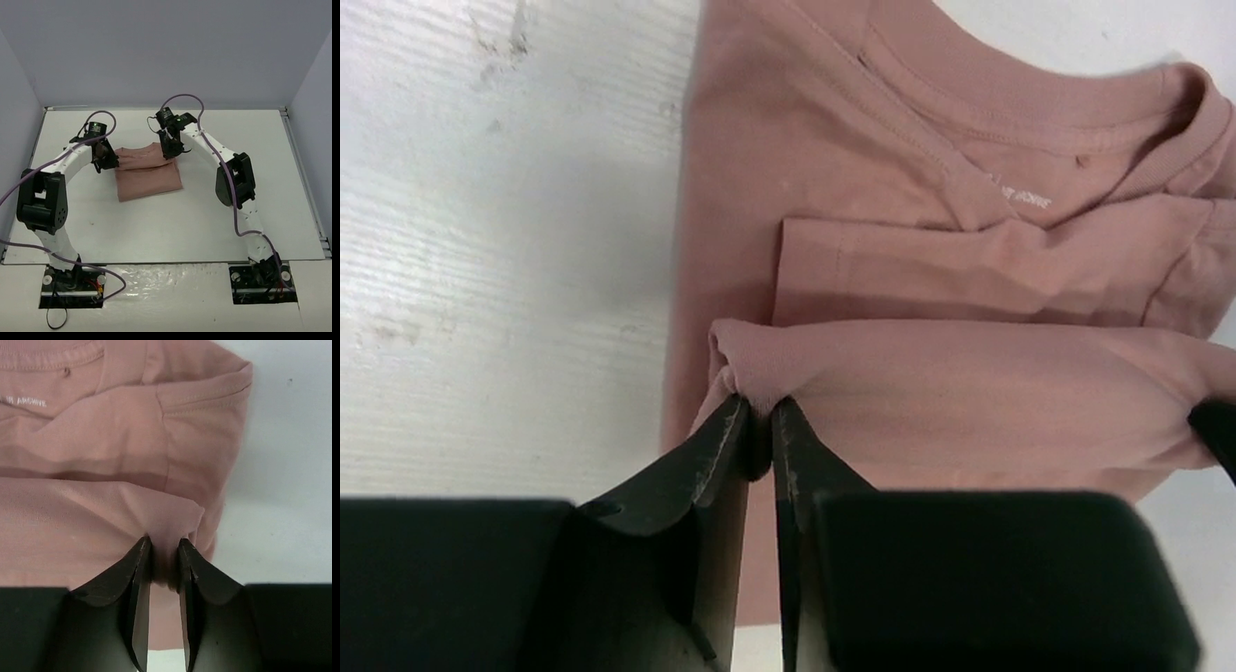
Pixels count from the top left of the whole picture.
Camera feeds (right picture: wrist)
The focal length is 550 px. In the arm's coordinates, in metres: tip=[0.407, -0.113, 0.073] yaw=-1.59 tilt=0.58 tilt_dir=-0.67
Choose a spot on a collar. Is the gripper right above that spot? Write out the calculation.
Collar: pixel (1018, 115)
Where the gripper would land: (762, 407)
Gap right in the image ≈ 0.114 m
Gap up in the image ≈ 0.071 m
Image right, in the arm's axes = (cos(yaw), sin(yaw)) = (cos(-1.59), sin(-1.59)) = (-0.019, -1.000)
Image up, in the arm's axes = (-sin(yaw), cos(yaw)) = (1.000, -0.019)
Move = gap right × image right + gap up × image up = 0.114 × (-0.019, -1.000) + 0.071 × (1.000, -0.019) = (0.069, -0.115) m
Target = tip + move = (0.407, -0.113) + (0.069, -0.115) = (0.476, -0.228) m
Length of the move = √(0.069² + (-0.115)²) = 0.134 m
Lined up (within 0.02 m)? 0.134 ≥ 0.02, so no
